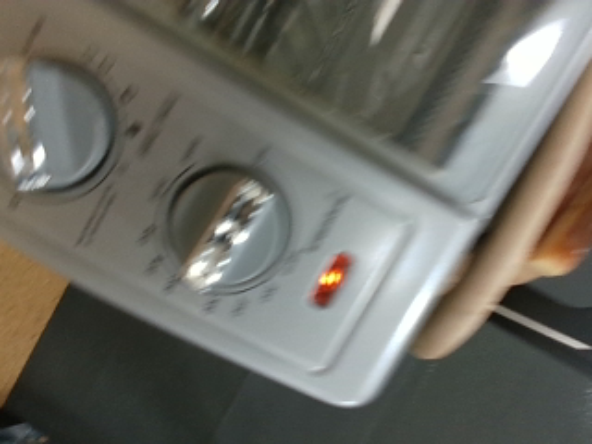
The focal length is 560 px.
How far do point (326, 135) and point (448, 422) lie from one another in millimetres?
402

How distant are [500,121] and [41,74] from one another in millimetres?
145

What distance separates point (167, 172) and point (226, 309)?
4.8 centimetres

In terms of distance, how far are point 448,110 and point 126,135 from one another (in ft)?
0.345

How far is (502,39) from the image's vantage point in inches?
7.43

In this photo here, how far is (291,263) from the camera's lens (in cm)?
18.3

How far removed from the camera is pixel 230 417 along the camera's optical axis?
1.763 ft

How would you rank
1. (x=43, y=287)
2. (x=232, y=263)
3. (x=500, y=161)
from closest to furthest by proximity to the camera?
(x=232, y=263), (x=500, y=161), (x=43, y=287)

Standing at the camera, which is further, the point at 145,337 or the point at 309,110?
the point at 145,337

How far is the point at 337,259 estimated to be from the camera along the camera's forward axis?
0.185m

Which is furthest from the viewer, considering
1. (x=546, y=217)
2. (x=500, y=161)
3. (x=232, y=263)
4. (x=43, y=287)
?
(x=43, y=287)

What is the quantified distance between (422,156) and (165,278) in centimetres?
9.4

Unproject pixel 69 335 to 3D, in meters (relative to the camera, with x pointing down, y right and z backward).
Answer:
(0.114, -0.230, -0.558)

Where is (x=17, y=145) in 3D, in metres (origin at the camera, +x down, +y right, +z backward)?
(-0.022, -0.084, -0.166)

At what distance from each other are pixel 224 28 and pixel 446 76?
0.247ft

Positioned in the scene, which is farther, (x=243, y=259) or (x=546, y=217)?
(x=546, y=217)

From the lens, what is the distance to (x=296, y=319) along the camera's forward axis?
186 mm

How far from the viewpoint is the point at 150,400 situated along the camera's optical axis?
1.802 feet

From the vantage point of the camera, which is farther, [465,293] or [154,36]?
[465,293]

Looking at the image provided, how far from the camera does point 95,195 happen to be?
17.7 centimetres

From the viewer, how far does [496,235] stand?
21.6 cm

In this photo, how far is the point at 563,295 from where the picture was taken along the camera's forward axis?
51.1 centimetres

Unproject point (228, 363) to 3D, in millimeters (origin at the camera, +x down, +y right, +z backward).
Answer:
(135, -72, -534)
